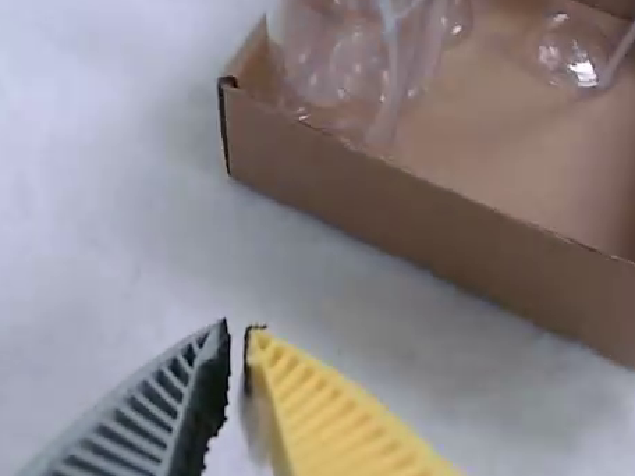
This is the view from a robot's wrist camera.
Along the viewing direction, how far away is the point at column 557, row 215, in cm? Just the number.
21.4
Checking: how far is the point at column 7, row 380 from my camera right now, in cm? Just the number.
18.0
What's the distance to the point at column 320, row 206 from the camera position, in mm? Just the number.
198
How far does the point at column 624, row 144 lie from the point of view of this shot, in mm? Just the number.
228
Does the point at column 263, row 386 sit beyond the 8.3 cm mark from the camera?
yes
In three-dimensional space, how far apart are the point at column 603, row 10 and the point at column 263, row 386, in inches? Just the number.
8.7
